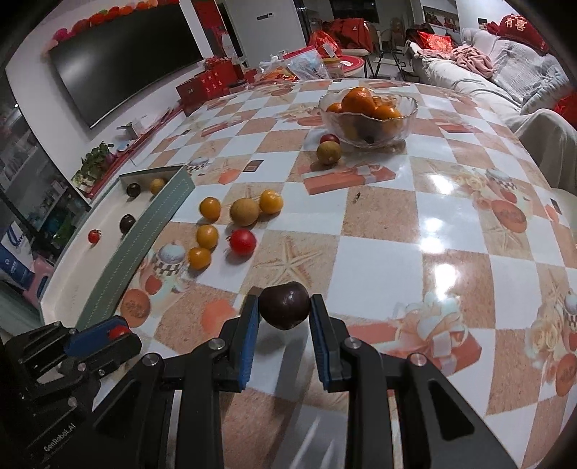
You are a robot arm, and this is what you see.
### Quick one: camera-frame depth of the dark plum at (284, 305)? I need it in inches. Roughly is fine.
approx. 4 inches

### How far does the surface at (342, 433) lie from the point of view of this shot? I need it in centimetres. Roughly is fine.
approx. 9 centimetres

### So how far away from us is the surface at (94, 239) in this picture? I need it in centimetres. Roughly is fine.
approx. 26 centimetres

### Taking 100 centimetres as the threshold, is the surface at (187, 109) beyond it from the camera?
yes

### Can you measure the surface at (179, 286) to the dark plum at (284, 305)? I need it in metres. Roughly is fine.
approx. 0.12 metres

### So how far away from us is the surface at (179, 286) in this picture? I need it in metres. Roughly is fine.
approx. 0.18 metres

